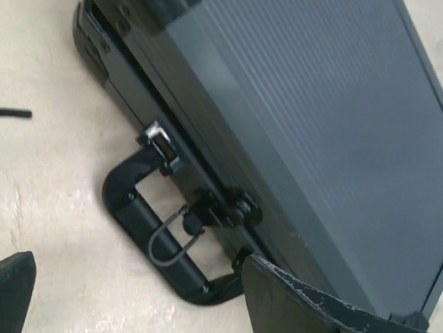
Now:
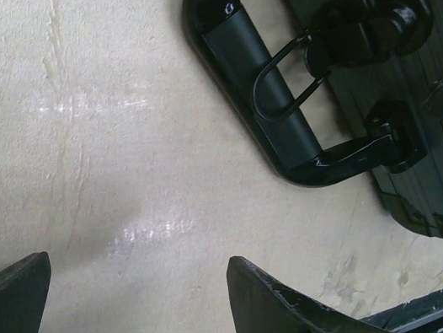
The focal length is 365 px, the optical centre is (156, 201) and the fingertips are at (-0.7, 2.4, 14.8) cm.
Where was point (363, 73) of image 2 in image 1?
[231, 230]
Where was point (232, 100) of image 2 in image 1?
[139, 248]
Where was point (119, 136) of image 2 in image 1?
[59, 275]
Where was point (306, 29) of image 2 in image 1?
[187, 203]
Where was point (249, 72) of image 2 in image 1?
[147, 232]
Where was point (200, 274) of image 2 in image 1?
out of view
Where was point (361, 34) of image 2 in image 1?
[214, 217]
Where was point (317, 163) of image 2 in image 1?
[203, 290]
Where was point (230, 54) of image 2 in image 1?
[133, 222]
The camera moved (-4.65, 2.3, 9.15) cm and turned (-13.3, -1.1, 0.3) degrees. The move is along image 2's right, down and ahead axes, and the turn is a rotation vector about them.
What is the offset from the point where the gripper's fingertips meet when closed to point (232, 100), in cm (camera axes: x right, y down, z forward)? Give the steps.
In image 1: (139, 248)
Lens distortion: small
Corrected for the turn = (139, 248) rotated by (13.3, 1.1, -0.3) degrees = (146, 163)
Disparity in x = 146 - 232 = -86 px
Pixels from centre = 146 - 156 = -10 px
Depth = (focal length · move right - pixels from centre · move ahead) / disparity = (365 · (-4.65) - (-10) · 9.15) / (-86) = (-1697.25 - (-91.5)) / (-86) = -1605.75 / (-86) = 18.7 cm
Right of the camera = (x - centre x) · depth / focal length = (232 - 156) · 18.7 / 365 = 3.9 cm
Down from the camera = (y - centre y) · depth / focal length = (100 - 201) · 18.7 / 365 = -5.2 cm
Offset = (right, down, depth) - fingertips = (3.9, -5.2, 18.7) - (-0.7, 2.4, 14.8) = (4.6, -7.6, 3.9) cm
Would closing now pinch that exact spot? no
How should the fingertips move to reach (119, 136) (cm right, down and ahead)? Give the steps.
In image 1: (59, 275)
Lens distortion: small
Corrected for the turn = (59, 275) rotated by (13.3, 1.1, -0.3) degrees = (68, 190)
Disparity in y = 190 - 136 = 54 px
Pixels from centre = 190 - 201 = -11 px
Depth = (focal length · move down - pixels from centre · move ahead) / disparity = (365 · 2.3 - (-11) · 9.15) / 54 = (839.5 - (-100.65)) / 54 = 940.15 / 54 = 17.4 cm
Right of the camera = (x - centre x) · depth / focal length = (119 - 156) · 17.4 / 365 = -1.8 cm
Down from the camera = (y - centre y) · depth / focal length = (136 - 201) · 17.4 / 365 = -3.1 cm
Offset = (right, down, depth) - fingertips = (-1.8, -3.1, 17.4) - (-0.7, 2.4, 14.8) = (-1.1, -5.5, 2.6) cm
Would closing now pinch that exact spot? no
